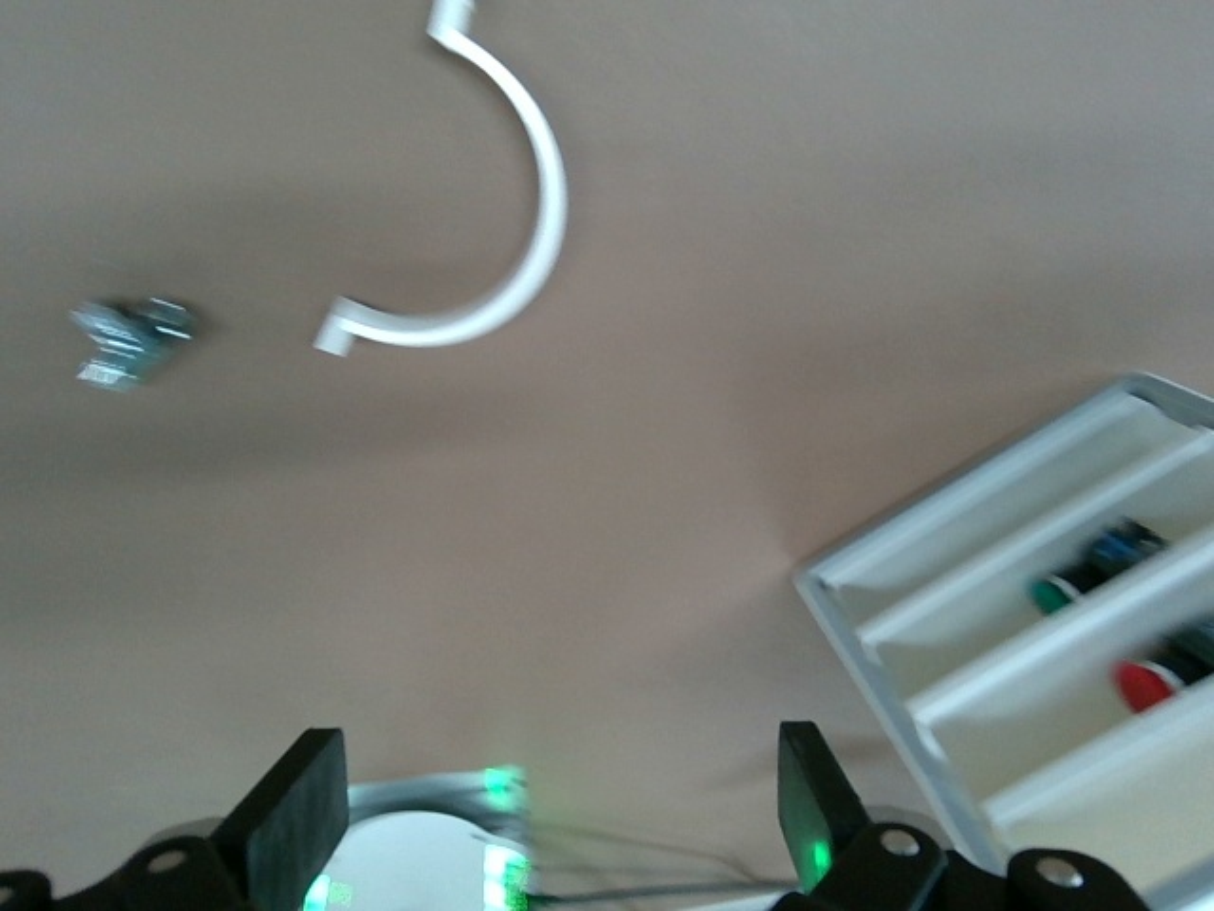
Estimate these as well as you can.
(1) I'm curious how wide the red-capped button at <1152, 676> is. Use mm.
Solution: 27 mm
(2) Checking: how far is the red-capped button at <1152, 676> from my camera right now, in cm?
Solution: 40.4 cm
